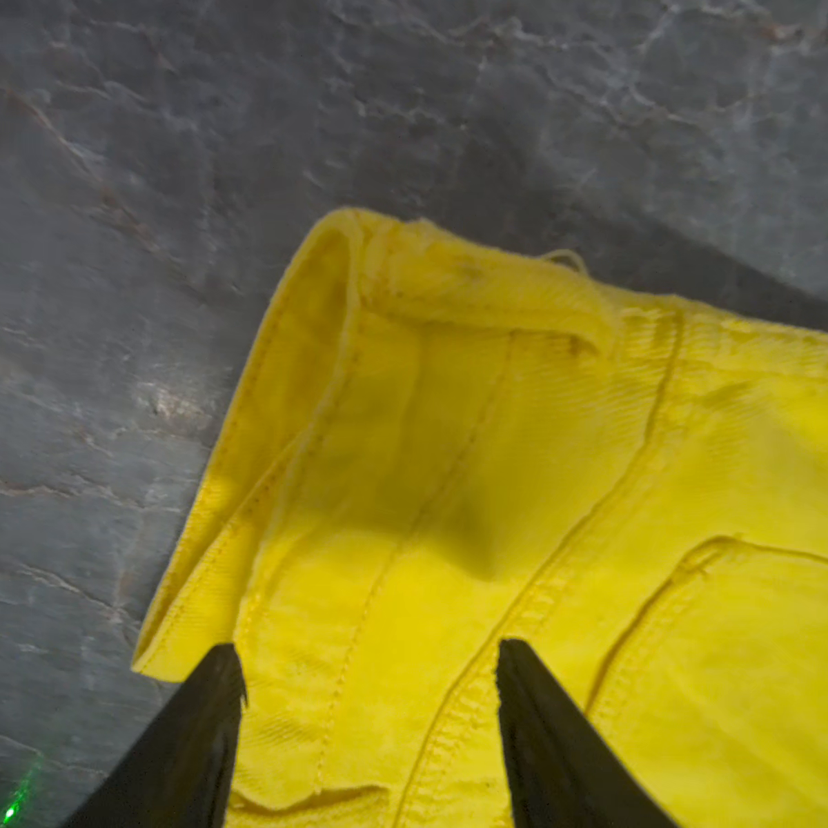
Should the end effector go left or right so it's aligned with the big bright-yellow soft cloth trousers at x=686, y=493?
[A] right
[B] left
[A] right

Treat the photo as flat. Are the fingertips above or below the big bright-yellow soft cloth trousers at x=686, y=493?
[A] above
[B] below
[B] below

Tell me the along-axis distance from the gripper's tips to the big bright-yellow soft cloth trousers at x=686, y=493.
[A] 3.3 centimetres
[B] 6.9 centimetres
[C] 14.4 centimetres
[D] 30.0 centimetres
[A] 3.3 centimetres

